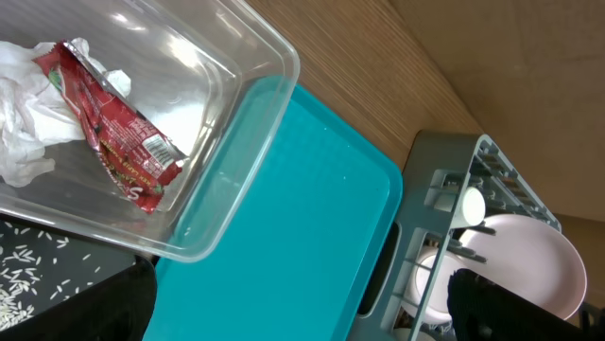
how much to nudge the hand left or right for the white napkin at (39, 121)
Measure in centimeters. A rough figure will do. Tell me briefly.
19 cm to the left or so.

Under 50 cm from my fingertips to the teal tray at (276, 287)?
yep

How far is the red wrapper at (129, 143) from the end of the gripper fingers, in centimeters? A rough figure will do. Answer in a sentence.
I'd put it at 22 cm.

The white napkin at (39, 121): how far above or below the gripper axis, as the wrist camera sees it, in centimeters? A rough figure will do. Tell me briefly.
About 1 cm up.

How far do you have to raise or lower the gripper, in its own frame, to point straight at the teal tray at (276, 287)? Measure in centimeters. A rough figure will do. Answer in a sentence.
Move 23 cm down.

